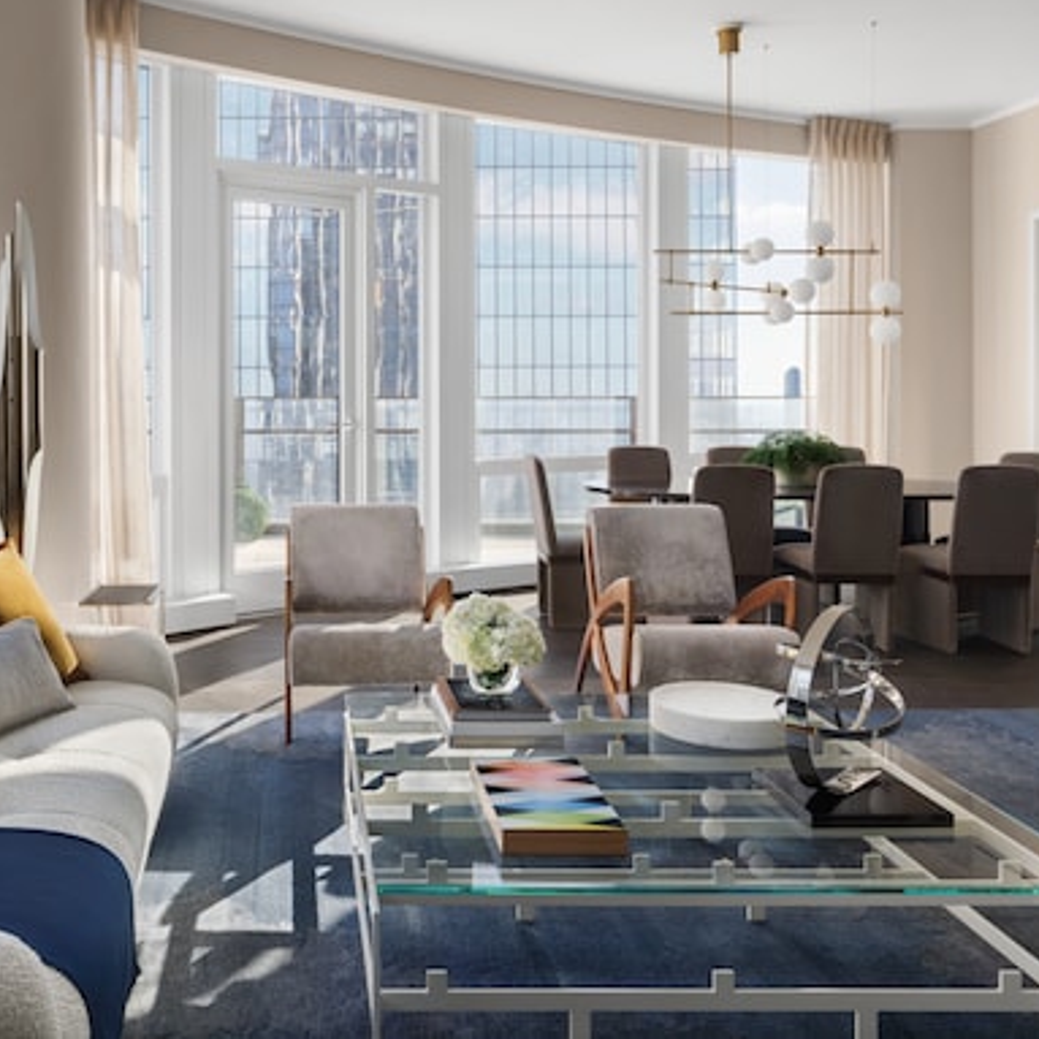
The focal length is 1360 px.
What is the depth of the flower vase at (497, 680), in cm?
339.6
